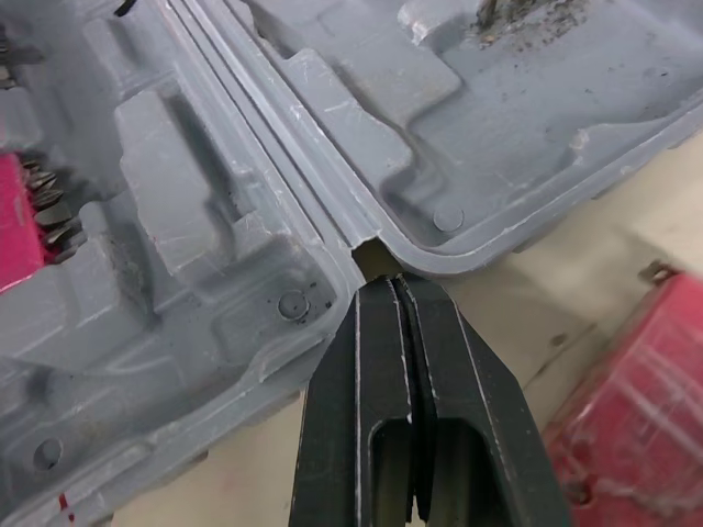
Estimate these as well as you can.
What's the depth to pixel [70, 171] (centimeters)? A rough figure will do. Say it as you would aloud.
thirteen centimetres
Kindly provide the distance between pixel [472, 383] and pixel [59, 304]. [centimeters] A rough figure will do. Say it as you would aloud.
ten centimetres
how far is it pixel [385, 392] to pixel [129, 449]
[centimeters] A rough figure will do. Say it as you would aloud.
six centimetres
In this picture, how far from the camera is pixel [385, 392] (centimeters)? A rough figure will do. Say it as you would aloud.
six centimetres
